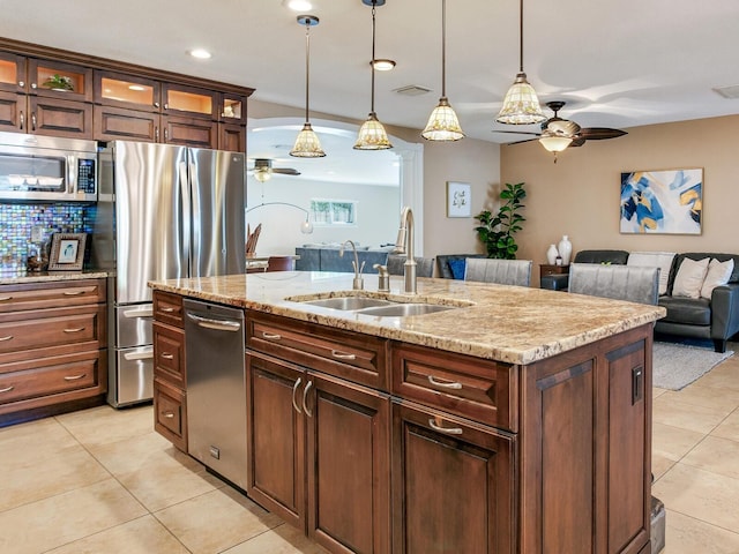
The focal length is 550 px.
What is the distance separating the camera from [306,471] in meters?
2.02

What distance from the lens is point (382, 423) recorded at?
170 centimetres

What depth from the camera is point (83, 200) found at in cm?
392

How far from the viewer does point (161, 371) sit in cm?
306

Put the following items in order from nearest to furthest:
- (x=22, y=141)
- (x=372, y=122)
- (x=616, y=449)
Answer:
(x=616, y=449), (x=372, y=122), (x=22, y=141)

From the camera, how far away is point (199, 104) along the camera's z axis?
181 inches

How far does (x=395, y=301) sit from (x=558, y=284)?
14.5ft

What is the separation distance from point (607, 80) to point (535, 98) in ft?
9.10

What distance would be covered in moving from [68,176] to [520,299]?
3.18 m

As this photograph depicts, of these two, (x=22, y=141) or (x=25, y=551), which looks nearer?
(x=25, y=551)

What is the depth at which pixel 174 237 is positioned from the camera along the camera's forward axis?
13.3 feet

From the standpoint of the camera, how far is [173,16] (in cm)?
325

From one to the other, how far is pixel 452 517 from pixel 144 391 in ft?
9.97

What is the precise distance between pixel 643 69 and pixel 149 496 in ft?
14.7

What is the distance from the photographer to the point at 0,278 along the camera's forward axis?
3.42m

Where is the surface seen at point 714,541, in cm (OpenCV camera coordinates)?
(134, 103, 216)

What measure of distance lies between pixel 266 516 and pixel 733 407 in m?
3.24

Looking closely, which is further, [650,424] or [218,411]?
[218,411]

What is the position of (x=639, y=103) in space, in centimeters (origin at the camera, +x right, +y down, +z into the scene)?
(267, -172, 548)

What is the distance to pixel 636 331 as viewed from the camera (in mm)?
1870

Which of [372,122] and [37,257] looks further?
[37,257]

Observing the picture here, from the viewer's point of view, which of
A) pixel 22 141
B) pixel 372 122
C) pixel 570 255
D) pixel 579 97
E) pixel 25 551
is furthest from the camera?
pixel 570 255

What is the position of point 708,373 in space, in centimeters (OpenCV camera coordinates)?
(284, 81, 465)
